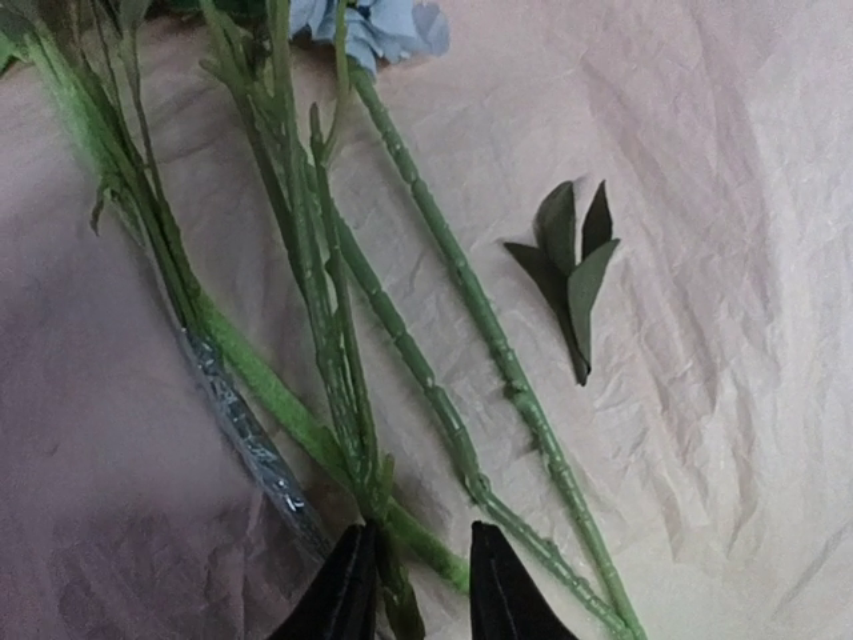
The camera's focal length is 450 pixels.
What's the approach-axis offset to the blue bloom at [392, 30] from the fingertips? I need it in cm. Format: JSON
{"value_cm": 7.3}
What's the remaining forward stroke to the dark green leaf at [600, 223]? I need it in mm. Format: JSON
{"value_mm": 56}
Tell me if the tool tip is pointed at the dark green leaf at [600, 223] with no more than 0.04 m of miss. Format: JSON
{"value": false}
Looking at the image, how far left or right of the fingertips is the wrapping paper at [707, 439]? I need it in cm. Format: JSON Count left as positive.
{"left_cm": -8.7}
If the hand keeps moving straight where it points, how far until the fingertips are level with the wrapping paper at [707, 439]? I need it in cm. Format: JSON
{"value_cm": 2.7}
